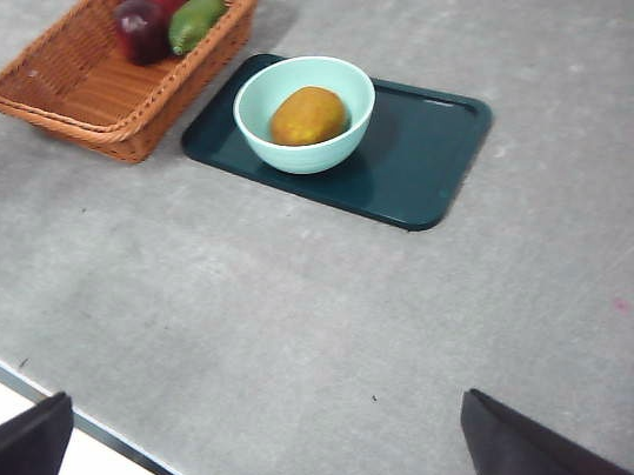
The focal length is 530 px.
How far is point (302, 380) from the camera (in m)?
0.381
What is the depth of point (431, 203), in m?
0.444
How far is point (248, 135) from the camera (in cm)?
44.1
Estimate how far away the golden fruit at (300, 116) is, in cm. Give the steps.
Actual size ~ 6.8 cm
Edges: (269, 123), (345, 108)
Size in the image = sqrt((345 - 269)**2 + (123 - 108)**2) = 77 px
Distance = focal length * actual size / size in the image = 530 * 6.8 / 77 = 46.8 cm
